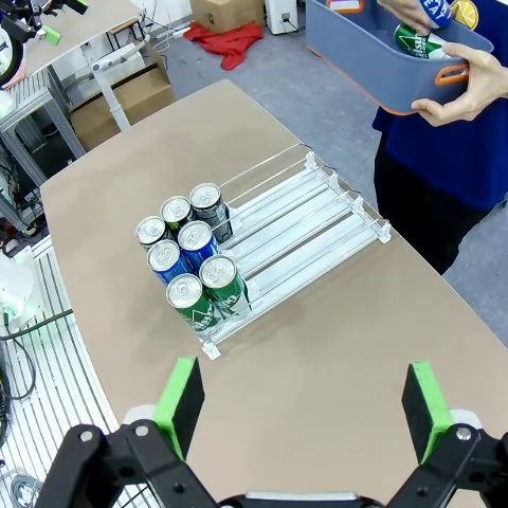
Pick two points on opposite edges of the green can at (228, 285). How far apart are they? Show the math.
Real size ≈ 4.9 cm
Endpoints: (210, 295), (241, 279)
Apparent size = √((241 - 210)² + (295 - 279)²) = 35 px
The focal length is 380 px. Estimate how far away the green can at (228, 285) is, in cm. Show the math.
Depth = focal length · real size / apparent size = 380 · 4.9 / 35 = 53.2 cm
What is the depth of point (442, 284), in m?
0.626
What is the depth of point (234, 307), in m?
0.569
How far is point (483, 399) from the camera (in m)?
0.523
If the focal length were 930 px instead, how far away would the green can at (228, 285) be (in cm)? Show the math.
Depth = focal length · real size / apparent size = 930 · 4.9 / 35 = 130.2 cm
